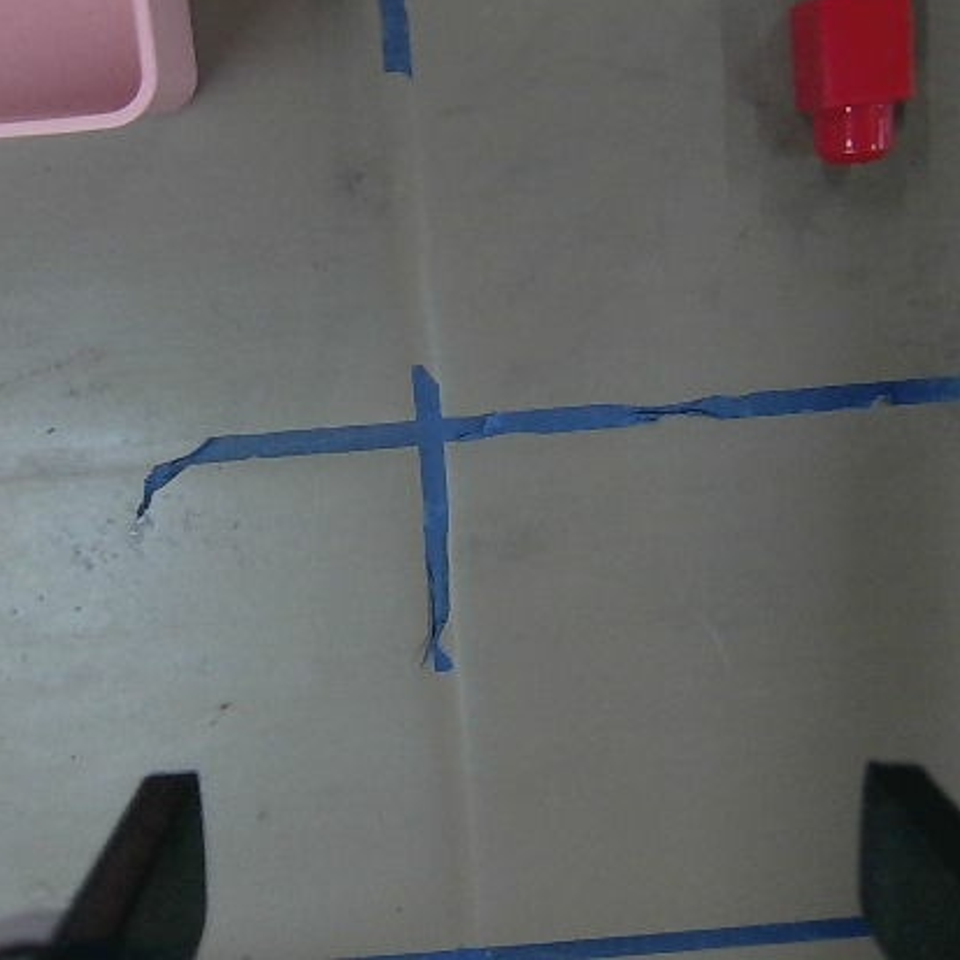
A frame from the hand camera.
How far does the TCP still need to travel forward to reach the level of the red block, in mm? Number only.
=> 222
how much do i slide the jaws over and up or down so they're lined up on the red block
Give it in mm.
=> 124 right / 157 up
